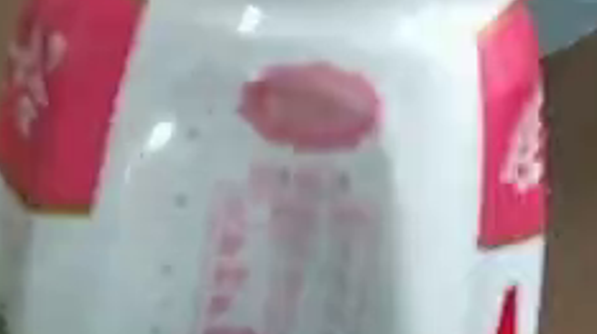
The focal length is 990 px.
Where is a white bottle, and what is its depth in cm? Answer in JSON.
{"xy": [261, 268], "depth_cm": 8.5}
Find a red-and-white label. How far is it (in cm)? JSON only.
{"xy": [80, 16], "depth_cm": 8.6}
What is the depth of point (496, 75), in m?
0.09
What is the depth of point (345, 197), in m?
0.08
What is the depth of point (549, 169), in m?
0.28
